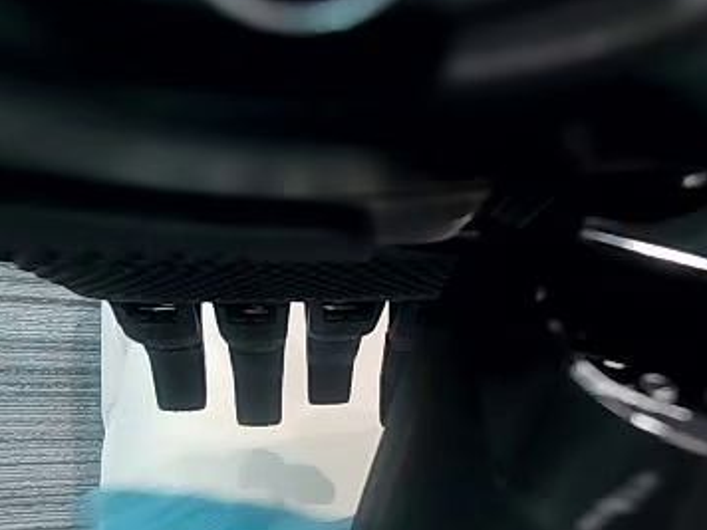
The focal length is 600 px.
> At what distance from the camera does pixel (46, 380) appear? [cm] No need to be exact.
64 cm
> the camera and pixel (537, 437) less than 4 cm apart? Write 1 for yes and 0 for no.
0
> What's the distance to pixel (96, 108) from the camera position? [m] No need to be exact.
0.06 m
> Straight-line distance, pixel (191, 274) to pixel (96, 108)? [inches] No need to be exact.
1 in
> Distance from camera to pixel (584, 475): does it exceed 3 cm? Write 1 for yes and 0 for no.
1
